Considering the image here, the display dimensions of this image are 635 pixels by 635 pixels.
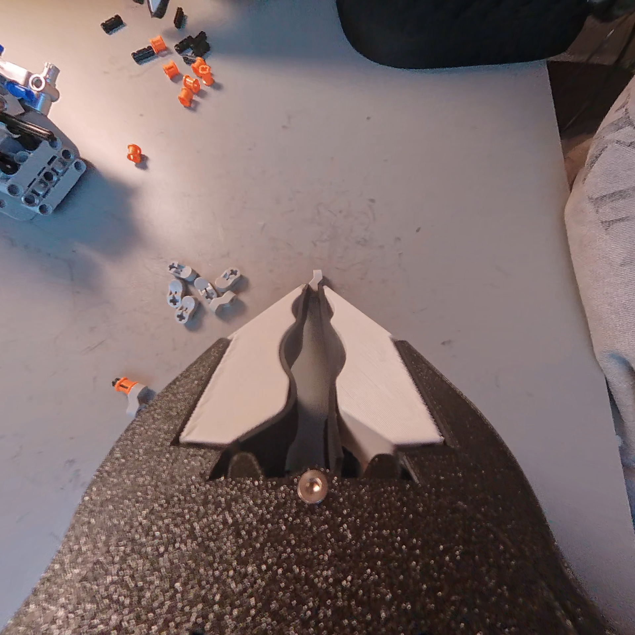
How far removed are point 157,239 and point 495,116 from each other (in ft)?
0.801

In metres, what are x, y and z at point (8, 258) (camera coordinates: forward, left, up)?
(0.153, 0.177, 0.034)

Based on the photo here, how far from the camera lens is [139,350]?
145 mm

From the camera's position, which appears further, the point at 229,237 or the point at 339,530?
the point at 229,237

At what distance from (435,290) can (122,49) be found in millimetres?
274

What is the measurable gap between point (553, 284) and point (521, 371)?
0.196 ft

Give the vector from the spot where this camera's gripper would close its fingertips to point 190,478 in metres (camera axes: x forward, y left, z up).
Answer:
(-0.096, 0.027, -0.049)

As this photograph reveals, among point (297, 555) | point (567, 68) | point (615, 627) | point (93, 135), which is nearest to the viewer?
point (297, 555)

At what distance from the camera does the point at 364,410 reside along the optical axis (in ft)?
0.234

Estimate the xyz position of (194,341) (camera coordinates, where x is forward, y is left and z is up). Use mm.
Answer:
(147, 68, -13)

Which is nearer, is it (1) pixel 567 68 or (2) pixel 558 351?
(2) pixel 558 351

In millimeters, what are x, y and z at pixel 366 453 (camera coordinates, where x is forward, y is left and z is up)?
(70, -13, -36)

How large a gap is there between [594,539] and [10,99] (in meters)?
0.356

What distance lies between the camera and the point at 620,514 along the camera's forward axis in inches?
5.32

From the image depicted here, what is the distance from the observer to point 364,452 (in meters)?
0.070

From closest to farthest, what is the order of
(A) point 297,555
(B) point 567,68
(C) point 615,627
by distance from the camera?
(A) point 297,555 → (C) point 615,627 → (B) point 567,68

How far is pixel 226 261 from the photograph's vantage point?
15.9 centimetres

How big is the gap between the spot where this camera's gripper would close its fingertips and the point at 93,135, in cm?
18.0

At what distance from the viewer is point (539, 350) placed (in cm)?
15.3

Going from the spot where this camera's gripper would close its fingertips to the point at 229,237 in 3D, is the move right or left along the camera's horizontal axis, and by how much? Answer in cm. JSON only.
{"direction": "left", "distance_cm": 5.3}

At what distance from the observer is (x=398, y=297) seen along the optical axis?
0.158 meters

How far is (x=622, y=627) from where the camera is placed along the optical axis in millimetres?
124

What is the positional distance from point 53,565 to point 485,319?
23.7 cm

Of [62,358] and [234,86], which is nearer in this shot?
[62,358]

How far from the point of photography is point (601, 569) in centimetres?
13.0

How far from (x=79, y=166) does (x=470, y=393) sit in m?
0.264

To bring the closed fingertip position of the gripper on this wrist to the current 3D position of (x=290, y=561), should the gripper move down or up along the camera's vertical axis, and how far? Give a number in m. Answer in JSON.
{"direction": "down", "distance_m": 0.054}
